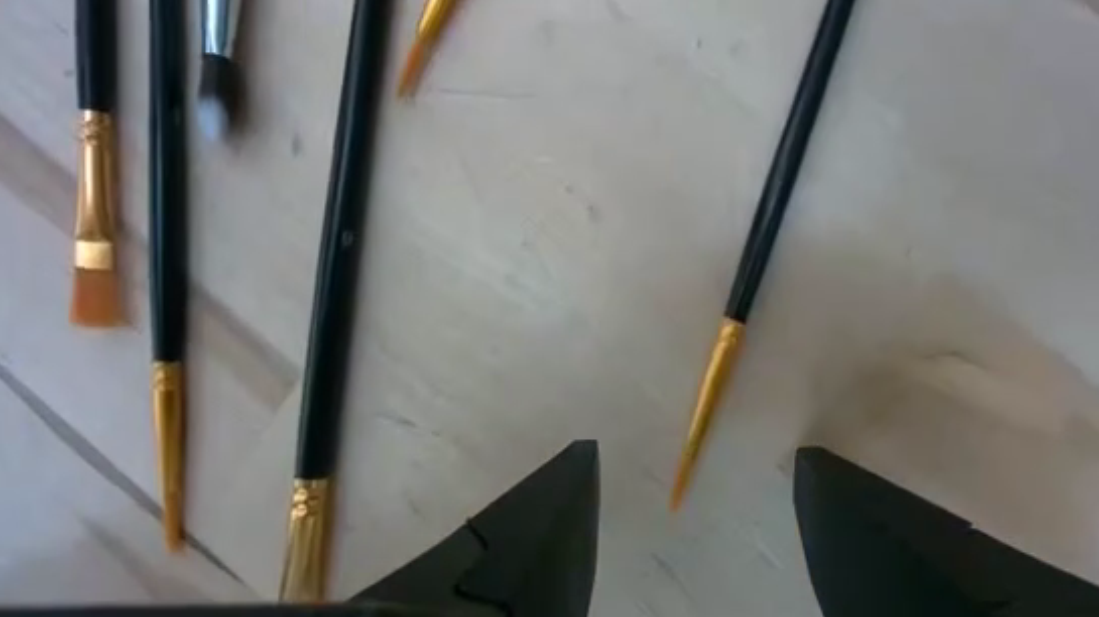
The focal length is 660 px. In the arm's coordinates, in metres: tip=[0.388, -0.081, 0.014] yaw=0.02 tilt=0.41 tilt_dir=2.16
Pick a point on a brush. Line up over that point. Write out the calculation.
Brush: at (97, 291)
Spot straight below the gripper: (703, 465)
Gap right in the image: about -0.120 m
Gap up in the image: about 0.032 m
Image right, in the arm's axes = (cos(yaw), sin(yaw)) = (cos(0.02), sin(0.02)) = (1.000, 0.020)
Image up, in the arm's axes = (-sin(yaw), cos(yaw)) = (-0.020, 1.000)
Move = gap right * image right + gap up * image up = -0.120 * (1.000, 0.020) + 0.032 * (-0.020, 1.000) = (-0.121, 0.030) m
Goal = tip + move = (0.388, -0.081) + (-0.121, 0.030) = (0.267, -0.051) m
Distance to move = sqrt((-0.121)^2 + 0.030^2) = 0.125 m
Already lined up (within 0.02 m)? 0.125 >= 0.02, so no
